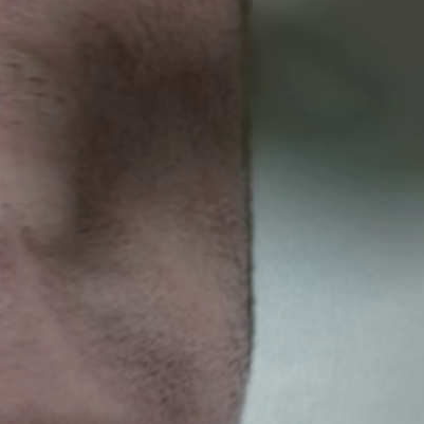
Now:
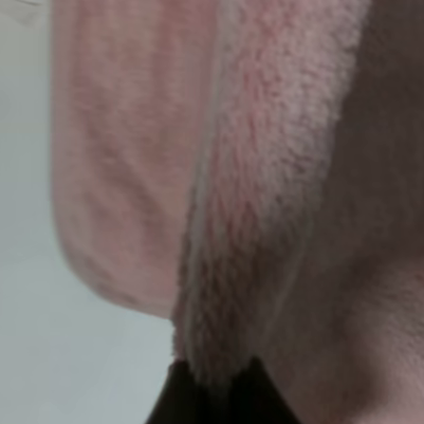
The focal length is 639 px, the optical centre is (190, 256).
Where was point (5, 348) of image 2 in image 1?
out of view
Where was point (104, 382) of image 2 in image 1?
out of view
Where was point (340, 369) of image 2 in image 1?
out of view
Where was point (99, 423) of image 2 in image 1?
out of view
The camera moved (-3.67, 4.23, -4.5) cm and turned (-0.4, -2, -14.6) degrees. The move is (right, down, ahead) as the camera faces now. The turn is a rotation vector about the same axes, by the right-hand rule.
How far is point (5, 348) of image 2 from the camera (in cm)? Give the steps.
Same point in image 1: out of view, so can't triangulate
Depth ≈ 26.8 cm
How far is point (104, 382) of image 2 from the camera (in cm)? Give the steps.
Same point in image 1: out of view, so can't triangulate
Depth ≈ 25.8 cm
